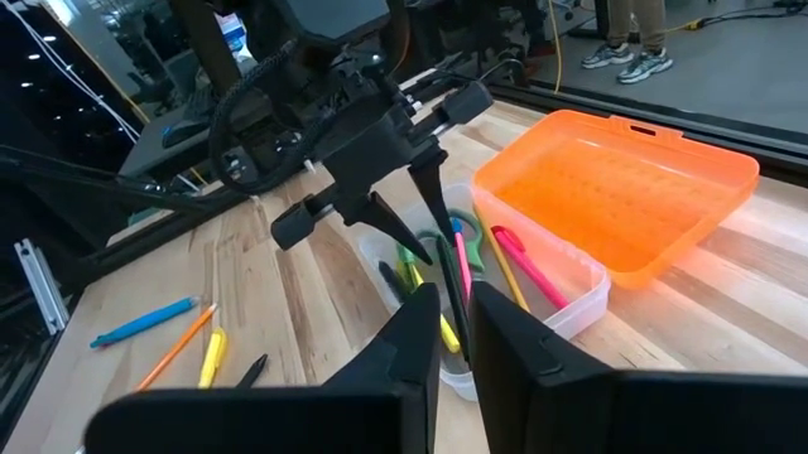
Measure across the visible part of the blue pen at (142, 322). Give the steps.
Real size ≈ 14.1 cm
Edge pixels: (90, 346), (197, 299)
Apparent size = sqrt((197 - 90)^2 + (346 - 299)^2) = 117 px
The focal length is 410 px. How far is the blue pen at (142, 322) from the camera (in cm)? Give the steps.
Depth = focal length * real size / apparent size = 410 * 14.1 / 117 = 49.4 cm
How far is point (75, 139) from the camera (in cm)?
292.1
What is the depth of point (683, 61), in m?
2.538
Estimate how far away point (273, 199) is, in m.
0.664
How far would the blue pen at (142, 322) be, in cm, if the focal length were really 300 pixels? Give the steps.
Depth = focal length * real size / apparent size = 300 * 14.1 / 117 = 36.2 cm
